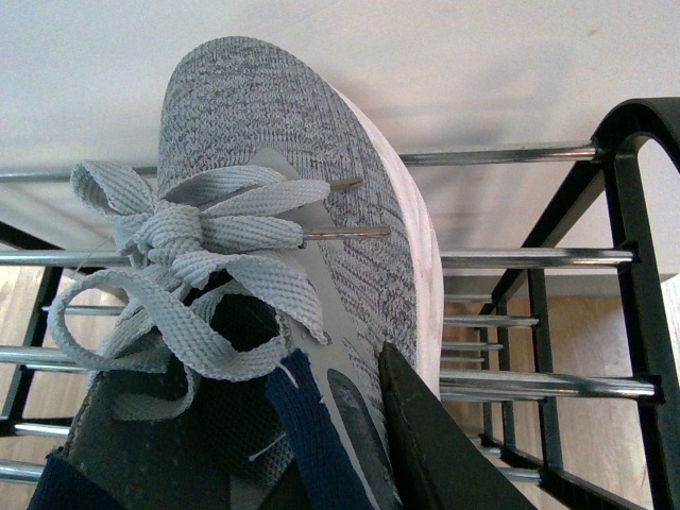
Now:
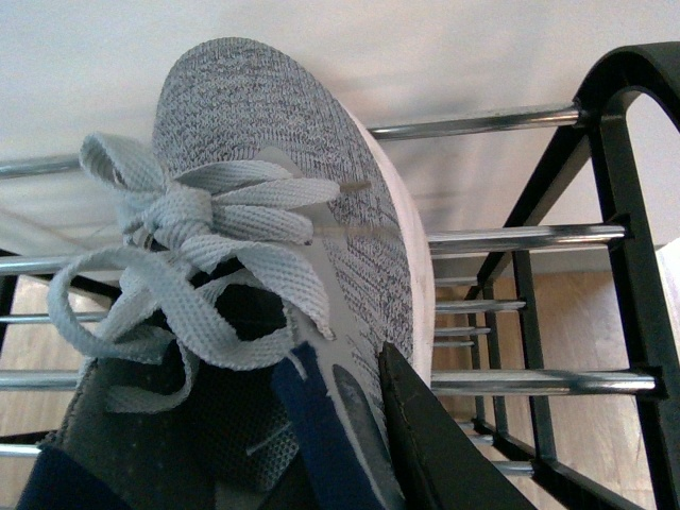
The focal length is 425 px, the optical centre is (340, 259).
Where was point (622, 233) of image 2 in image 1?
[630, 258]
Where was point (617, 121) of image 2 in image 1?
[630, 160]
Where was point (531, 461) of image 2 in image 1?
[539, 470]
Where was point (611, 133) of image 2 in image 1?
[624, 170]
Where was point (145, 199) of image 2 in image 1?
moved
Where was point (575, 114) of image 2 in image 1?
[592, 151]
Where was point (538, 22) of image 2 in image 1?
[561, 69]
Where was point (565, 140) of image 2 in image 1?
[582, 173]
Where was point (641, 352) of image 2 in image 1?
[643, 363]
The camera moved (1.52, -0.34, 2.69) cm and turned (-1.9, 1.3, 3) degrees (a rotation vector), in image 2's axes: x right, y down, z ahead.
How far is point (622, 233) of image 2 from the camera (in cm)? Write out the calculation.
Match in image 1: (630, 258)
Lens distortion: small
With the camera's turn undone = (630, 258) rotated by (1.9, -1.3, -3) degrees = (616, 229)
Parallax in x = 616 - 622 = -6 px, too small to triangulate
Estimated depth ~ 17.5 cm
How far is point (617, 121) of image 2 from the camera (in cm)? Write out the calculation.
Match in image 1: (630, 160)
Lens distortion: small
With the camera's turn undone = (630, 160) rotated by (1.9, -1.3, -3) degrees = (613, 132)
Parallax in y = 132 - 121 = 11 px
Pixels from centre = 132 - 259 = -127 px
Depth = (focal length * move down - pixels from centre * move ahead) / parallax = (425 * (-0.34) - (-127) * 2.69) / 11 = (-144.5 - (-341.63)) / 11 = 197.13 / 11 = 17.9 cm
